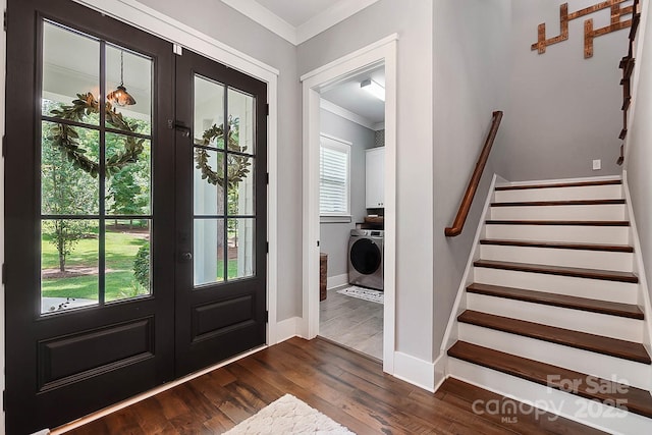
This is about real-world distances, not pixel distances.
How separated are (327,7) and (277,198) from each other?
165 centimetres

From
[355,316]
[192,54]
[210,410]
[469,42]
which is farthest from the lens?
[355,316]

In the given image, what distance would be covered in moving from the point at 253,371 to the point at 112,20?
2430 millimetres

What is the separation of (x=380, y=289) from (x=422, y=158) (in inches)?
112

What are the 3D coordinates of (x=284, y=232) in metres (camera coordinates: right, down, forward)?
(-0.38, 0.14, 2.65)

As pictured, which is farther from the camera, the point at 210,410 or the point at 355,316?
the point at 355,316

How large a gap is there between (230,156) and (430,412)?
219 cm

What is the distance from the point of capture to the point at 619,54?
325cm

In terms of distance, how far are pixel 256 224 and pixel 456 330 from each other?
5.82 feet

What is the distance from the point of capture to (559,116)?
3580mm

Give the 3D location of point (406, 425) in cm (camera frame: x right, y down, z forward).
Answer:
(44, 113, 157)

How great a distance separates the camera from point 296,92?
2740 millimetres

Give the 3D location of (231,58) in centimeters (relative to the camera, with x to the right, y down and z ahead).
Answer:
(-73, -123, 223)

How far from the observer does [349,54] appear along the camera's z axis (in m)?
2.32

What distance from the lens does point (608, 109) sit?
3305 mm

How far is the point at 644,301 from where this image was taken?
5.57 ft

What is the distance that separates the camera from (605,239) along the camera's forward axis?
229cm

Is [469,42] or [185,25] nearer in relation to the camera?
[185,25]

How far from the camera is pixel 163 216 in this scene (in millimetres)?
1896

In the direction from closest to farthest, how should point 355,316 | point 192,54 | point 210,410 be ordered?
1. point 210,410
2. point 192,54
3. point 355,316

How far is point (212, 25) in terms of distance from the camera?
7.02ft

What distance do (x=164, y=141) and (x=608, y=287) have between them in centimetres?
310
